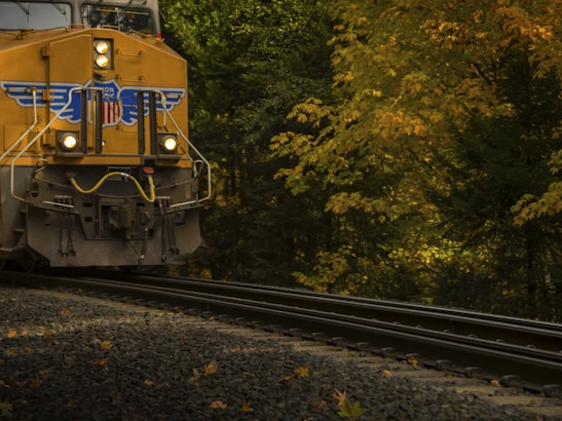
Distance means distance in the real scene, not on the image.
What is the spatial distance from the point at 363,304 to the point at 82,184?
15.6ft

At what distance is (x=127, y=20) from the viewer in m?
14.1

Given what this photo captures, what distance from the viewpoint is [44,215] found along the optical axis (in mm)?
12643

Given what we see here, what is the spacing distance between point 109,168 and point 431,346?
283 inches

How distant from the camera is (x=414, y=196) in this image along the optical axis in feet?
58.2

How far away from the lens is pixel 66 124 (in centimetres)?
1310

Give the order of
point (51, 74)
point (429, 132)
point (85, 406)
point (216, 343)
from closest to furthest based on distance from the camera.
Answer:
point (85, 406)
point (216, 343)
point (51, 74)
point (429, 132)

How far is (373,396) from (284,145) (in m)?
13.4

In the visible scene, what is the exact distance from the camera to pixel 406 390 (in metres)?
6.15

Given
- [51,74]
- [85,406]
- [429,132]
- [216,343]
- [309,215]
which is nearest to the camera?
[85,406]

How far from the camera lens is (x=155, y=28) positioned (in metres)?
14.4

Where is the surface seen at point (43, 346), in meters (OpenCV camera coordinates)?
(-2.00, 1.14, 7.77)

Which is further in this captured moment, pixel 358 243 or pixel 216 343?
pixel 358 243

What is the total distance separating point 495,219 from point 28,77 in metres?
7.02

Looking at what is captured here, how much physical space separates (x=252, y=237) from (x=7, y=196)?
858 centimetres

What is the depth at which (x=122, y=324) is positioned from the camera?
8.88 m

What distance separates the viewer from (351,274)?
19.0 meters

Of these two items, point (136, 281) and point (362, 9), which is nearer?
point (136, 281)

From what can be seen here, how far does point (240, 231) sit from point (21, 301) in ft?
36.2

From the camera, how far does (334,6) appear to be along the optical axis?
18.2m

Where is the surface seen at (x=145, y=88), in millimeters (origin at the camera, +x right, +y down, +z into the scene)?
(-2052, -1841, 13837)

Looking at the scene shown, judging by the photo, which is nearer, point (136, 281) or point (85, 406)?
point (85, 406)

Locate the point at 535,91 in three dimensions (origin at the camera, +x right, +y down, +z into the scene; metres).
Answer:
(3.79, -1.77, 13.84)
